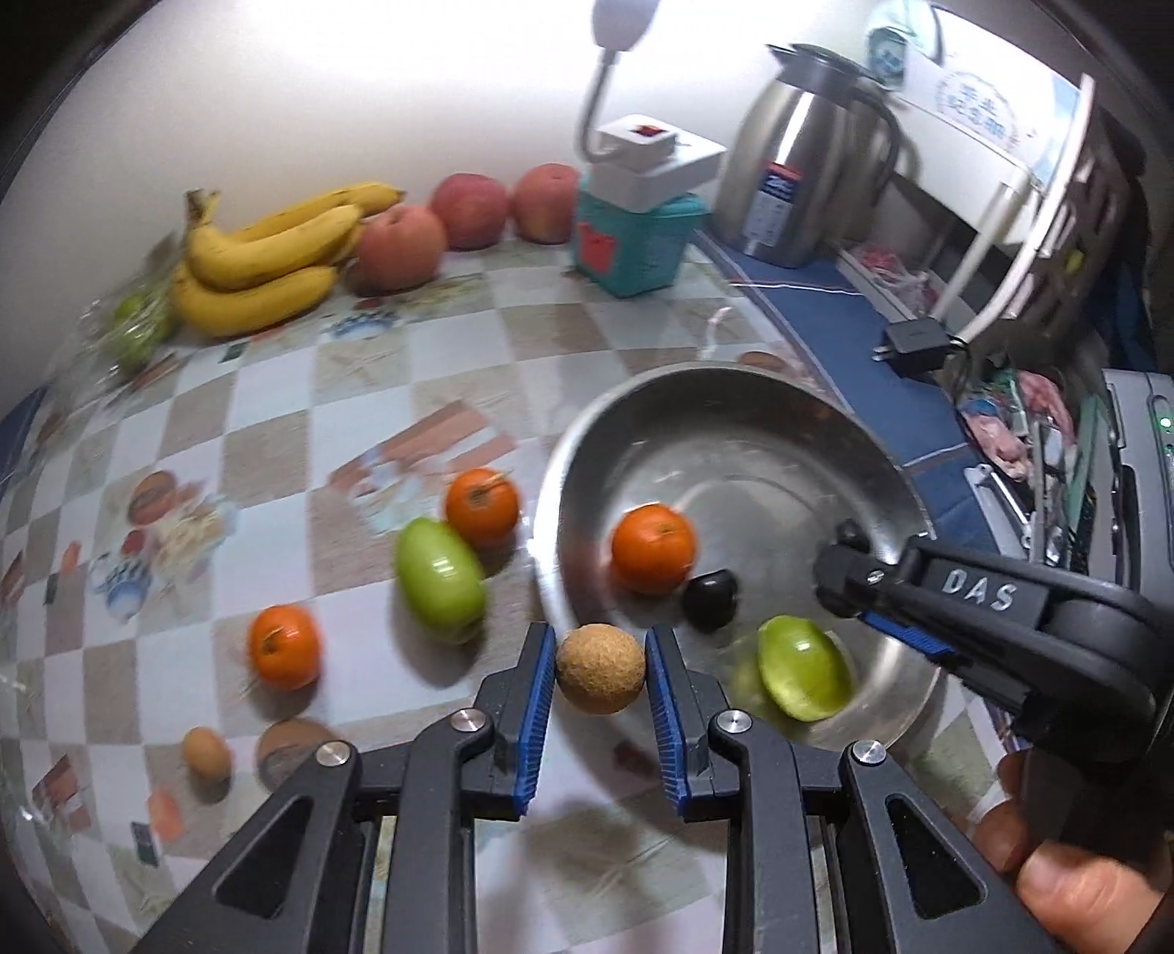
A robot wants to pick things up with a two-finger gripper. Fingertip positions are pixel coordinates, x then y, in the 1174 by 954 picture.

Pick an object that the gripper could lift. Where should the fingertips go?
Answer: [[590, 527], [702, 595]]

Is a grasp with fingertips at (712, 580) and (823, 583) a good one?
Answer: No

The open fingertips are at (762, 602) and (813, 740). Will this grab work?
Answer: Yes

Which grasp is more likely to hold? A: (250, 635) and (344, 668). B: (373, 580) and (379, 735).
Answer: A

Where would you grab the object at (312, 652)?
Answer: [[274, 711], [317, 594]]

